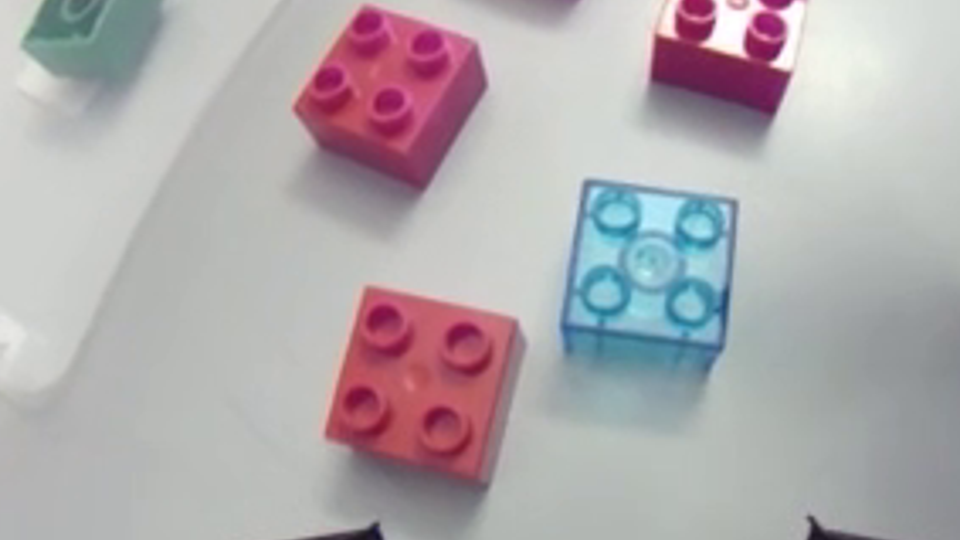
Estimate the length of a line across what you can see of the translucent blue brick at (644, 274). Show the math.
Real size ≈ 3.0 cm
Edges: (572, 264), (726, 286)
Size in the image = √((726 - 572)² + (286 - 264)²) = 156 px
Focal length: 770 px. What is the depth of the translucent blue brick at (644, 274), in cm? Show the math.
Depth = focal length × real size / size in the image = 770 × 3.0 / 156 = 14.8 cm
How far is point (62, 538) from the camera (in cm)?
15.5
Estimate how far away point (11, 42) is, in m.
0.188
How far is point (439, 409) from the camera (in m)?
0.139
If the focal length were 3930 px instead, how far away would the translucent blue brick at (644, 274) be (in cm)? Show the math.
Depth = focal length × real size / size in the image = 3930 × 3.0 / 156 = 75.6 cm
